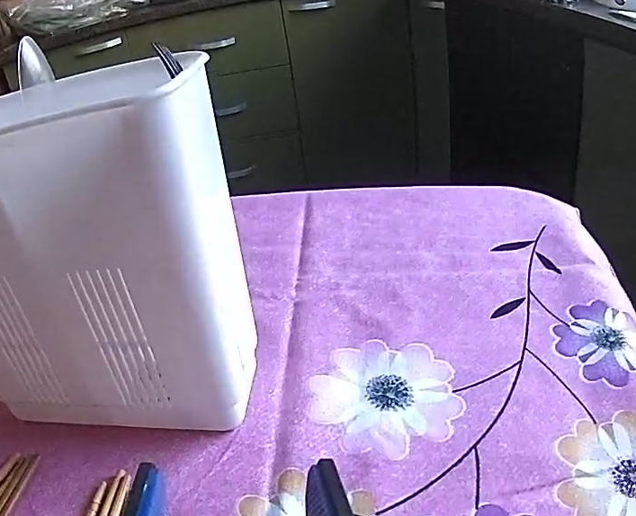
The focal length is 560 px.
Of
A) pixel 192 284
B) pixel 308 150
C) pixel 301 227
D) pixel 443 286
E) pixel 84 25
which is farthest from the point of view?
pixel 308 150

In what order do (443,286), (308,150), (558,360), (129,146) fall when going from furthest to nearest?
1. (308,150)
2. (443,286)
3. (558,360)
4. (129,146)

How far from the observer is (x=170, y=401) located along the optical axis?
0.234 m

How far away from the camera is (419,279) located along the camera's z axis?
13.22 inches

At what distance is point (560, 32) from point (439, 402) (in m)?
0.941

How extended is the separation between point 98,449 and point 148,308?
9.1 centimetres

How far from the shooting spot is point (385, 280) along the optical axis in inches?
13.28

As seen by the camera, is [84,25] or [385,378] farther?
[84,25]

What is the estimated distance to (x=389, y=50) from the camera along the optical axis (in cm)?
172.3

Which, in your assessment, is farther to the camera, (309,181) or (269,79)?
(309,181)

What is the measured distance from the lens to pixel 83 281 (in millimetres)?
197

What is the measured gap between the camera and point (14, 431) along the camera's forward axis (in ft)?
0.831

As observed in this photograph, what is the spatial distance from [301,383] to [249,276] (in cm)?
10.6

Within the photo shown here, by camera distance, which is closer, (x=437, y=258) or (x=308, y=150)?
(x=437, y=258)

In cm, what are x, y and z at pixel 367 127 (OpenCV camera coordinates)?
(17.5, -44.7, 185.5)

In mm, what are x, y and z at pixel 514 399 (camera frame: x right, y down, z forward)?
(96, 64, 248)

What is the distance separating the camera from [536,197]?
417 mm

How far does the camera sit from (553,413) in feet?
0.780

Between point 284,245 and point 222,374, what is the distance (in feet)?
0.548

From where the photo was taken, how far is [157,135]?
0.539 ft

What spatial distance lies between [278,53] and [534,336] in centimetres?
155.7

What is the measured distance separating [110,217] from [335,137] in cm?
173.1

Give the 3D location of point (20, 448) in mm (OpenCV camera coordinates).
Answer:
(-152, 95, 242)
